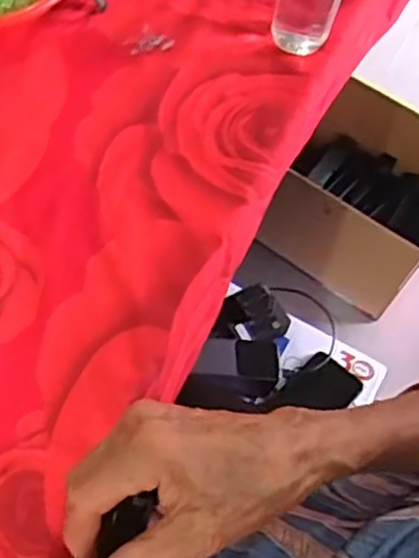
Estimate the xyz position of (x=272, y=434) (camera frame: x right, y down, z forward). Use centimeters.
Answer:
(2.9, 7.5, 33.7)

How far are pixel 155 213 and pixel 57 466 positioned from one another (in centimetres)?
19.5

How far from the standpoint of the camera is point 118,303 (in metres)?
0.455

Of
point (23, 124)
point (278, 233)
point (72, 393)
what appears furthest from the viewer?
point (278, 233)

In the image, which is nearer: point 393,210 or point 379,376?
point 379,376

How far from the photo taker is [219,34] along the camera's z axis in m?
0.626

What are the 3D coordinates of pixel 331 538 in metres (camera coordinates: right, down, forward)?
(0.064, 0.139, 0.376)

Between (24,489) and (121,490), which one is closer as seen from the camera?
(121,490)

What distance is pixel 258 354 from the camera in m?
0.877

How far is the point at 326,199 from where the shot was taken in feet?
3.283

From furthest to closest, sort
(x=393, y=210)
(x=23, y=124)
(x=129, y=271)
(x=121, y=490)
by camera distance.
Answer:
(x=393, y=210) > (x=23, y=124) > (x=129, y=271) > (x=121, y=490)

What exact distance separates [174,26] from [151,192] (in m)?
0.190

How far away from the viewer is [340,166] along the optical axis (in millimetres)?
1231

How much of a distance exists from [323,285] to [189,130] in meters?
0.573

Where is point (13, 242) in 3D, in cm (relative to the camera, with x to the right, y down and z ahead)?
(-13.7, -2.5, 47.0)

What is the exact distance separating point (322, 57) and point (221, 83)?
0.107m

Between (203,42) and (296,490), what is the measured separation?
0.426 meters

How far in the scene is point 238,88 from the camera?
59.2 centimetres

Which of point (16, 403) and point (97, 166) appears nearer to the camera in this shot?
point (16, 403)

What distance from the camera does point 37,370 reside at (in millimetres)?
424

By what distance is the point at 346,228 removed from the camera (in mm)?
1023

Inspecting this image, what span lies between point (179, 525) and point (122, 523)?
34 millimetres

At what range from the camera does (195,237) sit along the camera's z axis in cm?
49.1
